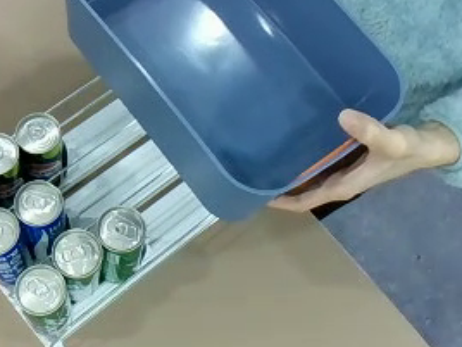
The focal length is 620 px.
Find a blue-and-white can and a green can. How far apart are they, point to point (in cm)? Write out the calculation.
Blue-and-white can: at (38, 202), depth ≈ 63.3 cm
Green can: at (38, 289), depth ≈ 60.7 cm
Offset across the image ≈ 8.7 cm
Depth offset = 63.3 − 60.7 = 2.6 cm
Straight-line distance = √(offset across the image² + depth offset²) = √(8.7² + 2.6²) = 9.1 cm
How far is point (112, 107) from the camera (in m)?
0.830
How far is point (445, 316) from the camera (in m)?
1.749
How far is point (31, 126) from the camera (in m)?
0.680
